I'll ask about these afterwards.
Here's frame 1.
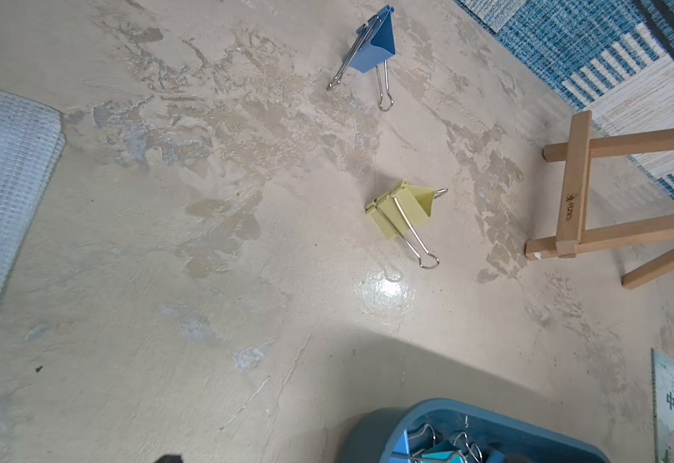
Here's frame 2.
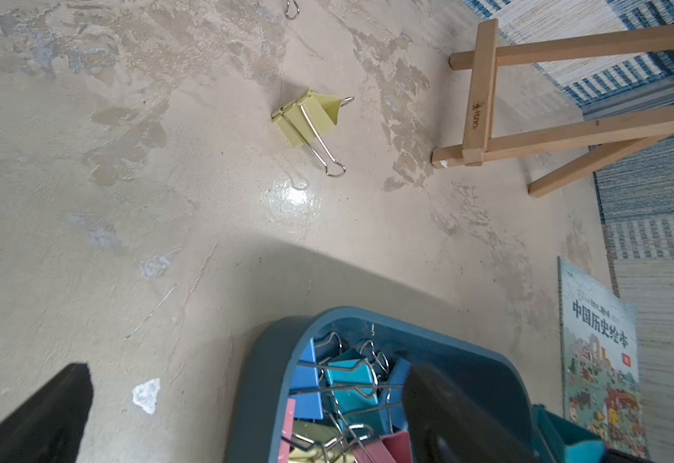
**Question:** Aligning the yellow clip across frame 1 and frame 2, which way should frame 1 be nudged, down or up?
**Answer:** up

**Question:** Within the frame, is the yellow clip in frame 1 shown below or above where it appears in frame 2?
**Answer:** below

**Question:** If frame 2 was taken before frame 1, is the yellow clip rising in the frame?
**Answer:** no

